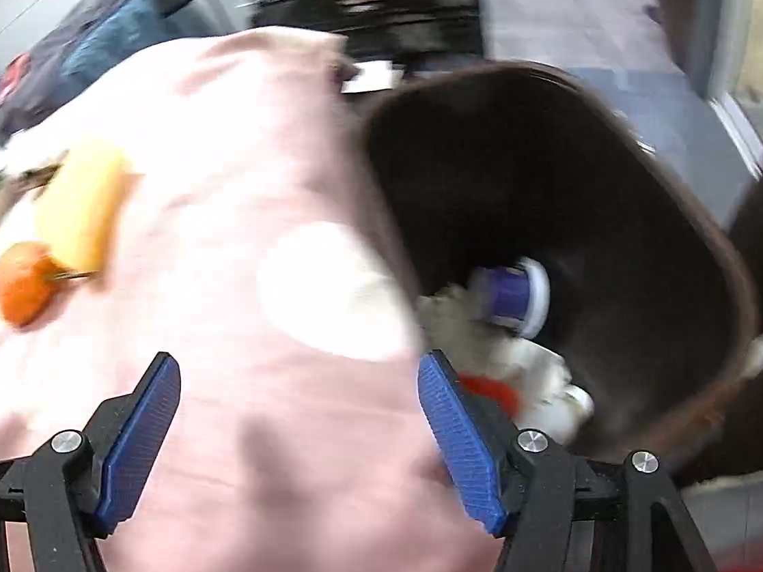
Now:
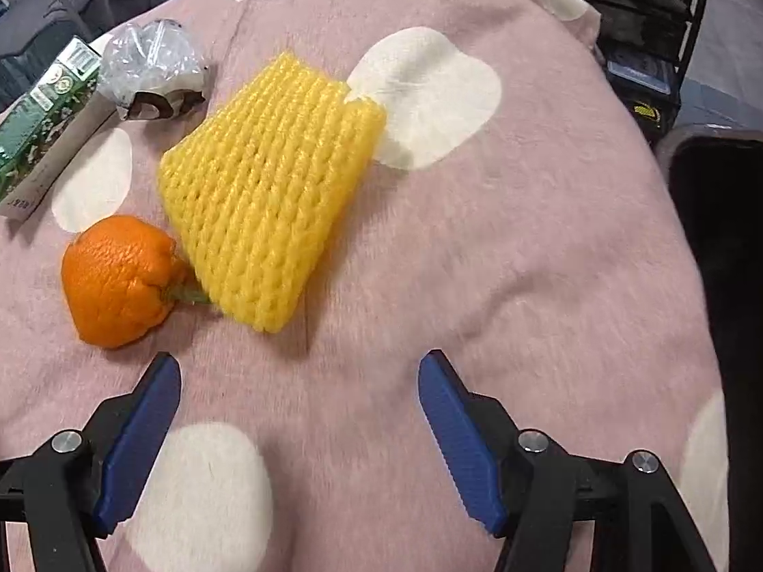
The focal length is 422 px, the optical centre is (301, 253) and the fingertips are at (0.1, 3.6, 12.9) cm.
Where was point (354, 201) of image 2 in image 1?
[119, 195]
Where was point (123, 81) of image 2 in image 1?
[20, 164]
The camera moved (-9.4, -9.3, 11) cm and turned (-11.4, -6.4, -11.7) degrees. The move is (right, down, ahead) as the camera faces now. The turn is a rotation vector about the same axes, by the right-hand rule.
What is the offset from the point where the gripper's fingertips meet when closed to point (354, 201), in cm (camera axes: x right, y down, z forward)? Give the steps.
Same point in image 1: (119, 195)
Lens distortion: too large to triangulate
Depth by eye: about 15.1 cm
Right of the camera = (x - centre x) * depth / focal length = (354 - 301) * 15.1 / 422 = 1.9 cm
Down from the camera = (y - centre y) * depth / focal length = (201 - 253) * 15.1 / 422 = -1.9 cm
Offset = (right, down, depth) - fingertips = (1.9, -1.9, 15.1) - (0.1, 3.6, 12.9) = (1.8, -5.5, 2.2) cm
Would closing now pinch that exact spot? no
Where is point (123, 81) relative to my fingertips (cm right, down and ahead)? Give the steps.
Same point in image 1: (20, 164)
Lens distortion: too large to triangulate
Depth by eye: about 18.7 cm
Right of the camera: about -9.0 cm
Down from the camera: about -8.7 cm
Offset = (right, down, depth) - fingertips = (-9.0, -8.7, 18.7) - (0.1, 3.6, 12.9) = (-9.1, -12.3, 5.8) cm
Would closing now pinch that exact spot? no
